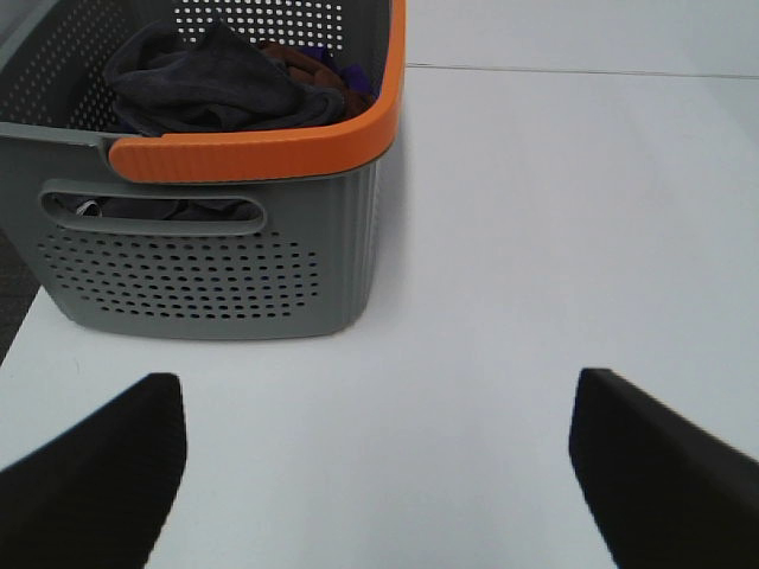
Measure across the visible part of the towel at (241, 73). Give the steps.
Real span: about 20.1 cm
Edges: (106, 81), (332, 68)
Apparent span = sqrt((332 - 106)^2 + (81 - 68)^2) = 226 px
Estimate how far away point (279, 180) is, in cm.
29.9
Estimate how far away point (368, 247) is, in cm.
39.8
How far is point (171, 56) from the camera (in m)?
0.501
